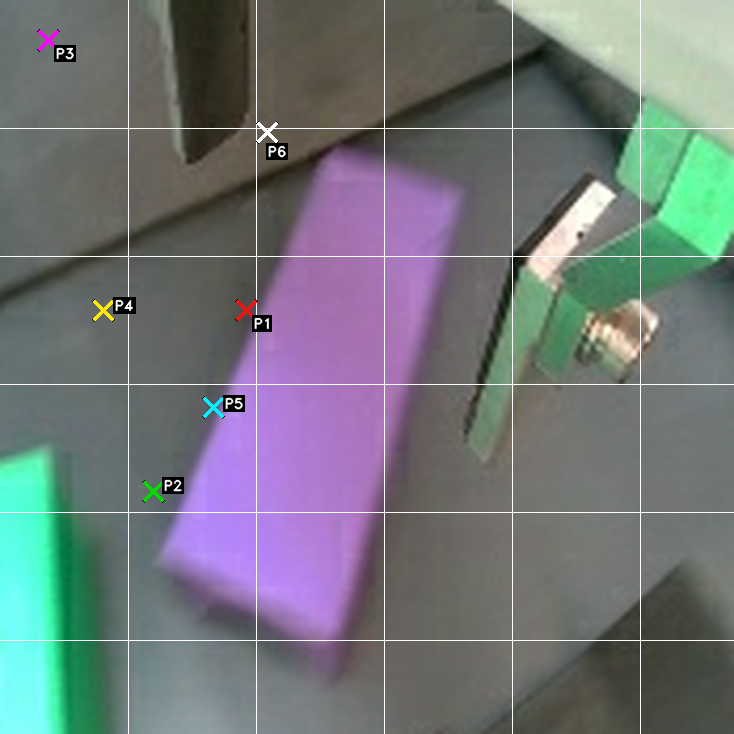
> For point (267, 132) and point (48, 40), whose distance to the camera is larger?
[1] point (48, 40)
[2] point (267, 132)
2
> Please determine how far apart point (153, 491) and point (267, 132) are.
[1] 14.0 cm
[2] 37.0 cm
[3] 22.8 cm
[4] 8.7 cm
1
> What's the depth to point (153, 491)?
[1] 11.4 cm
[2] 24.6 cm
2
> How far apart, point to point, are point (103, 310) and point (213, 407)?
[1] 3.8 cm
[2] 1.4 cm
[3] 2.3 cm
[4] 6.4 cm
4
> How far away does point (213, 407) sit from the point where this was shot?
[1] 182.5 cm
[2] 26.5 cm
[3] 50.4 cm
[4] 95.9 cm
2
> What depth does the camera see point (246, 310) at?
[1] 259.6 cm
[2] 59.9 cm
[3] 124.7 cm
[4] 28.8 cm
4
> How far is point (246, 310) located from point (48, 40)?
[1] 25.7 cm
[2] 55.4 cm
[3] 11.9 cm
3
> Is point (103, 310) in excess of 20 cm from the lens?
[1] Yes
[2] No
1
